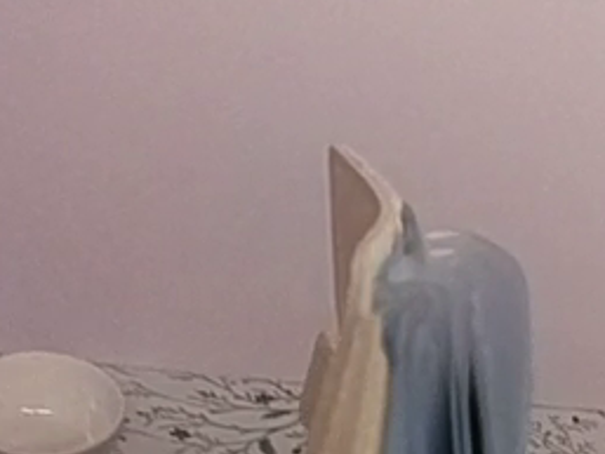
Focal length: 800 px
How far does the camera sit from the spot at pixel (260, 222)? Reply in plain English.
Its depth is about 65.2 centimeters.

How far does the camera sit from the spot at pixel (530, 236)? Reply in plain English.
Its depth is about 68.2 centimeters.

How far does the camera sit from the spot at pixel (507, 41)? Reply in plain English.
Its depth is about 60.9 centimeters.

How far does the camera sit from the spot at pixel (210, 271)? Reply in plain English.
Its depth is about 66.6 centimeters.

